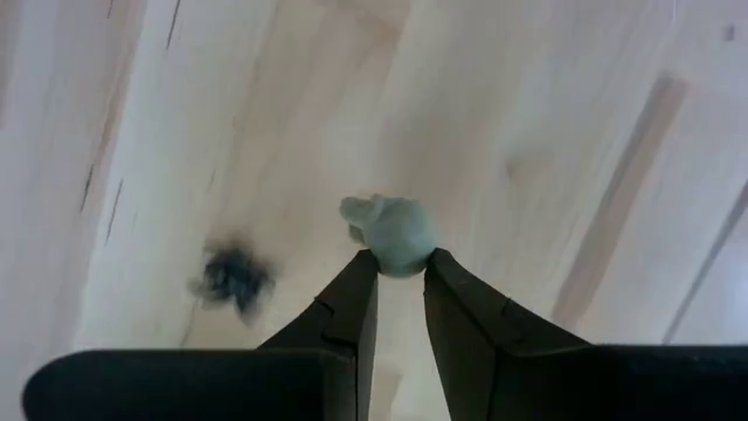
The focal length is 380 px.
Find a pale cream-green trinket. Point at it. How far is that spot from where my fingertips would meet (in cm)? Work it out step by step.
Where the fingertips would meet: at (406, 272), depth ≈ 10.9 cm
Pale cream-green trinket: at (392, 232), depth ≈ 10.4 cm
Forward = object depth − fingertip depth = 10.4 − 10.9 = -0.5 cm
Right of the fingertips ≈ -0.4 cm
Down from the fingertips ≈ -1.2 cm
Distance = √(forward² + right² + down²) = √((-0.5)² + (-0.4)² + (-1.2)²) = 1.4 cm
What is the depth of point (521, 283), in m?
0.143
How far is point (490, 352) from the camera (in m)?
0.064
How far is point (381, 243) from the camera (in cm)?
10.4
